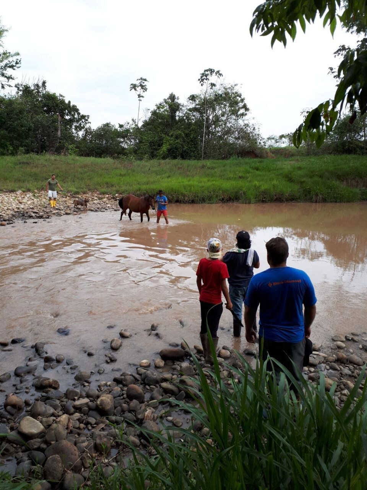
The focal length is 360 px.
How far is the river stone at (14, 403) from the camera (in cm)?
377.9
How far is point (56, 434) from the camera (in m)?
3.303
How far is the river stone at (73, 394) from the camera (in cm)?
396.1
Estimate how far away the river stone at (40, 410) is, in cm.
362.9
